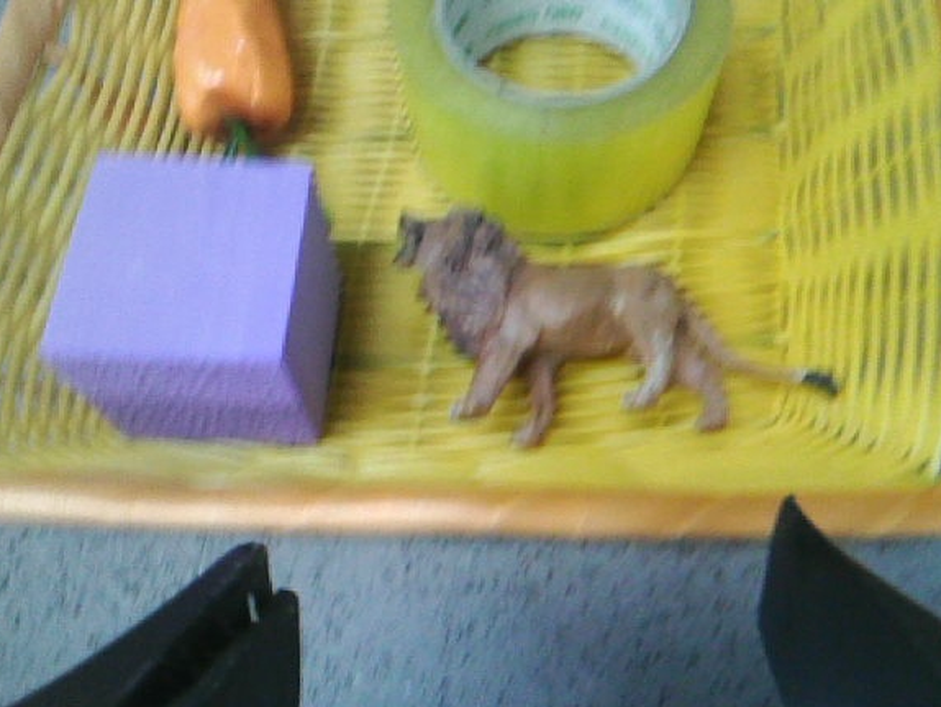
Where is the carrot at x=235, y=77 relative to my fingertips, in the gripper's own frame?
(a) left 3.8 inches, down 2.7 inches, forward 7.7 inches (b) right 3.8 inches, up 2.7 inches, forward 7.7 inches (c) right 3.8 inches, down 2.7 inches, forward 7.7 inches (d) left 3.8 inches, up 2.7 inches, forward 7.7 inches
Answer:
d
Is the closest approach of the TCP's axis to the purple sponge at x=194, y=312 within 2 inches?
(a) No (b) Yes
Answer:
a
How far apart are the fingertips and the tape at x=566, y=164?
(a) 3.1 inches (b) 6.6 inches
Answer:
b
